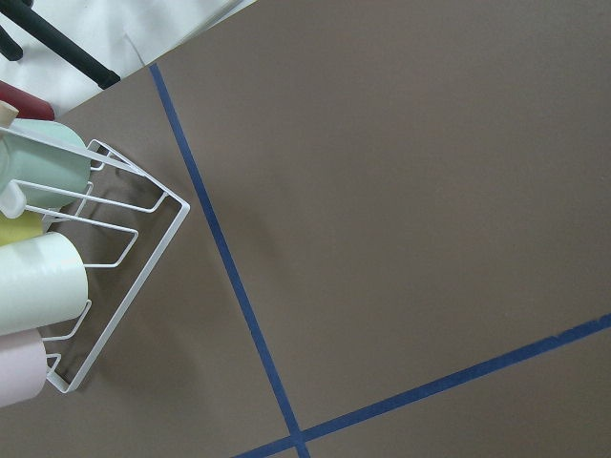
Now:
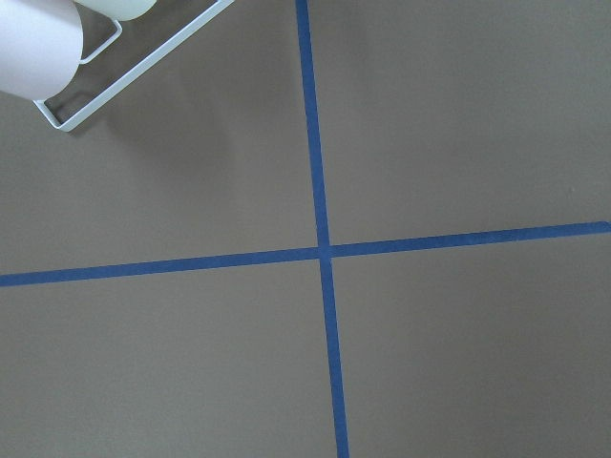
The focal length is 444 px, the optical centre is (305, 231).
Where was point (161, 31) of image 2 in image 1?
[121, 288]
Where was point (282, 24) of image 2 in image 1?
[206, 252]
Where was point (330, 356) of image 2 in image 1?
out of view
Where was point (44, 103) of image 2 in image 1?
[54, 372]
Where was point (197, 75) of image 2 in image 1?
[155, 314]
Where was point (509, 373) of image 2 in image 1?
out of view
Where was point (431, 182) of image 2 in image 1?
[370, 347]
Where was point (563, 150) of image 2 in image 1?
[482, 280]
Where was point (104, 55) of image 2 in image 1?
[86, 322]
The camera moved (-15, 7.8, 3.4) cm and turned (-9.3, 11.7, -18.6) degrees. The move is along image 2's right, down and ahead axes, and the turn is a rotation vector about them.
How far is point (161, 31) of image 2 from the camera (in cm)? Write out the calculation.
Same point in image 1: (121, 288)
Lens distortion: small
Without the rotation = (121, 288) rotated by (9.3, -11.7, 18.6) degrees = (6, 134)
Disparity in x = 6 - 161 = -155 px
Pixels from centre = 6 - 305 = -299 px
Depth = (focal length * move right - pixels from centre * move ahead) / disparity = (444 * (-15) - (-299) * 3.4) / (-155) = (-6660 - (-1016.6)) / (-155) = -5643.4 / (-155) = 36.4 cm
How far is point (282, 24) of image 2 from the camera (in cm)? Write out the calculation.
Same point in image 1: (206, 252)
Lens distortion: small
Without the rotation = (206, 252) rotated by (9.3, -11.7, 18.6) degrees = (115, 129)
Disparity in x = 115 - 282 = -167 px
Pixels from centre = 115 - 305 = -190 px
Depth = (focal length * move right - pixels from centre * move ahead) / disparity = (444 * (-15) - (-190) * 3.4) / (-167) = (-6660 - (-646)) / (-167) = -6014 / (-167) = 36.0 cm
